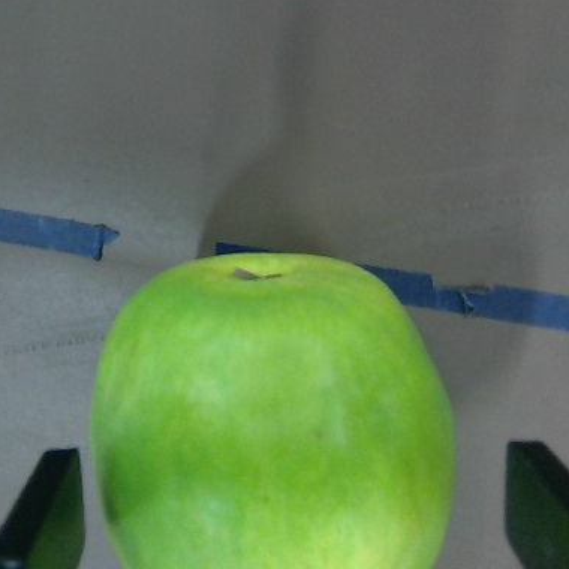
Q1. Euclidean distance, fingertips → the green apple at column 273, row 427?
A1. 40 millimetres

